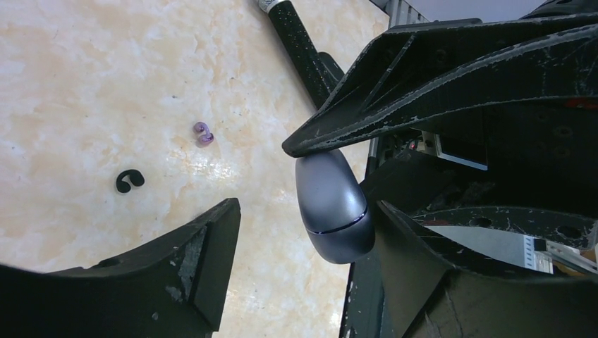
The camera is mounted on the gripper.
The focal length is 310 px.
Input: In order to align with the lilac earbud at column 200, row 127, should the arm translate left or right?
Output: Left
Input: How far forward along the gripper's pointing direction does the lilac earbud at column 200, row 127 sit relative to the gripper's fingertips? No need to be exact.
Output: About 19 cm
